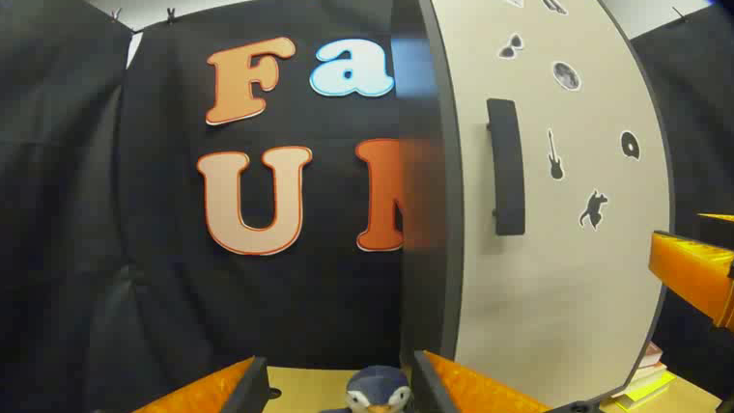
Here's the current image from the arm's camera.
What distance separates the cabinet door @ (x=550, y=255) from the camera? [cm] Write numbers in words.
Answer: Twenty-eight centimetres
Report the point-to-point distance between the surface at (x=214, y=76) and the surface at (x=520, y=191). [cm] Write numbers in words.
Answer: Eighty-nine centimetres
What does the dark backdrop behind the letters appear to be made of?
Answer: Black fabric
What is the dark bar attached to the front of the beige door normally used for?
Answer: It is a handle used for pulling the door open or pushing it shut.
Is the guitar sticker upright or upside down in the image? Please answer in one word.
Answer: Upright
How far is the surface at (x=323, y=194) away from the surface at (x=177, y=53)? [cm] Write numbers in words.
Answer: Seventy-four centimetres
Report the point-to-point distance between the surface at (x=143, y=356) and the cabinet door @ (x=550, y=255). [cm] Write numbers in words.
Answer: One hundred centimetres
